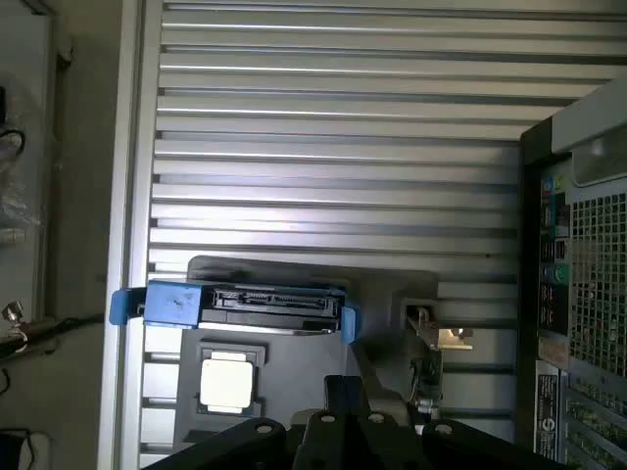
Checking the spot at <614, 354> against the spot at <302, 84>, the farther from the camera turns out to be the spot at <302, 84>.
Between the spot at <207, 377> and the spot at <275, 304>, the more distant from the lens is the spot at <207, 377>.
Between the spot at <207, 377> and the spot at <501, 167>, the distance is 31.4 centimetres.
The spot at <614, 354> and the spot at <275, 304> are 21.3 centimetres apart.
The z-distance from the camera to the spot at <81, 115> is 120.5 centimetres.
